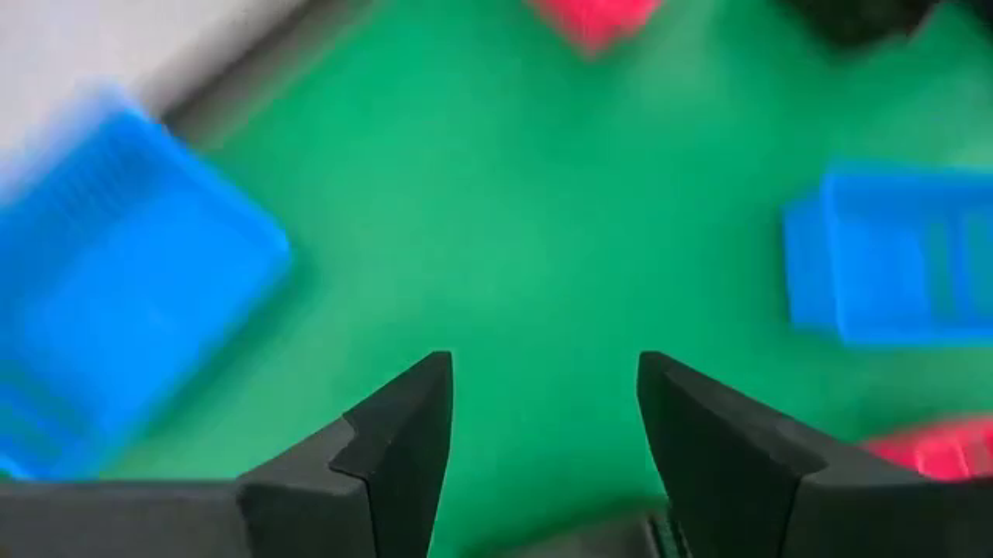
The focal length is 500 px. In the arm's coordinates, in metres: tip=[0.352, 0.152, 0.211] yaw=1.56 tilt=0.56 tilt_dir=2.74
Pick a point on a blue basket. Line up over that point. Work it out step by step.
Blue basket: pixel (888, 231)
Going straight down, the gripper lands at: (440, 368)
Gap right in the image ≈ 0.347 m
Gap up in the image ≈ 0.105 m
Image right, in the arm's axes = (cos(yaw), sin(yaw)) = (cos(1.56), sin(1.56)) = (0.011, 1.000)
Image up, in the arm's axes = (-sin(yaw), cos(yaw)) = (-1.000, 0.011)
Move = gap right × image right + gap up × image up = 0.347 × (0.011, 1.000) + 0.105 × (-1.000, 0.011) = (-0.101, 0.348) m
New position = tip + move = (0.352, 0.152) + (-0.101, 0.348) = (0.251, 0.500) m
Distance to move = √((-0.101)² + 0.348²) = 0.362 m
Lined up before moving (within 0.02 m)? 0.362 ≥ 0.02, so no
